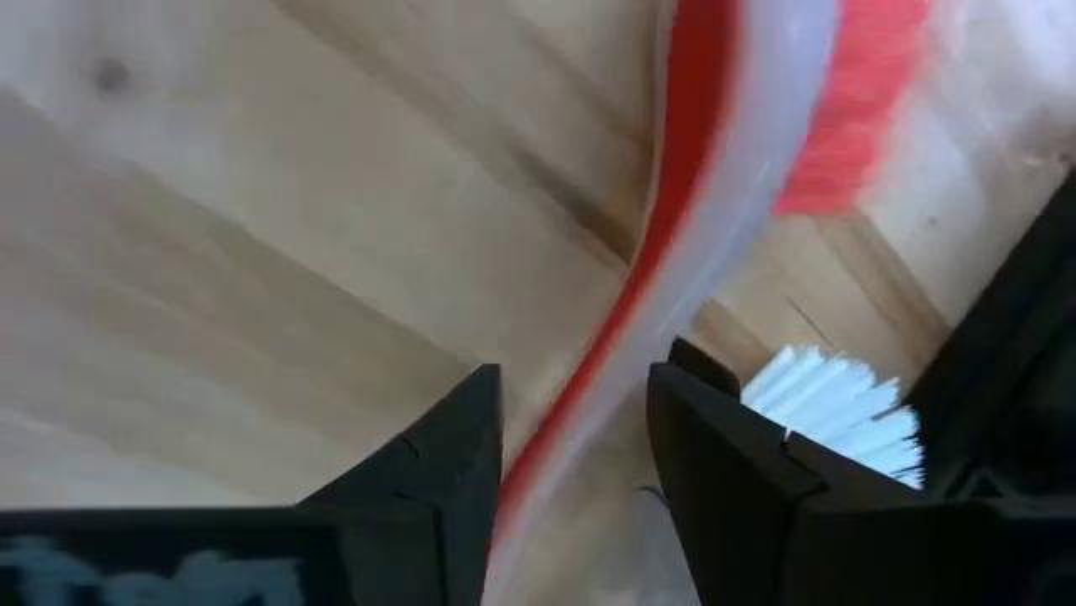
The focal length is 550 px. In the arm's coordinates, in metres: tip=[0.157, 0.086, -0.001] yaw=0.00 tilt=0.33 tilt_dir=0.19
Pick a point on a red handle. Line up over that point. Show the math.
Red handle: pixel (675, 219)
Spot straight below the gripper: (556, 358)
Gap right in the picture: about 0.024 m
Gap up in the picture: about 0.032 m
Picture right, in the arm's axes = (cos(yaw), sin(yaw)) = (cos(0.00), sin(0.00)) = (1.000, 0.000)
Picture up, in the arm's axes = (-sin(yaw), cos(yaw)) = (0.000, 1.000)
Move = gap right * picture right + gap up * picture up = 0.024 * (1.000, 0.000) + 0.032 * (0.000, 1.000) = (0.024, 0.032) m
New position = tip + move = (0.157, 0.086) + (0.024, 0.032) = (0.181, 0.118) m
Distance to move = sqrt(0.024^2 + 0.032^2) = 0.040 m
Already lined up (within 0.02 m)? 0.040 >= 0.02, so no
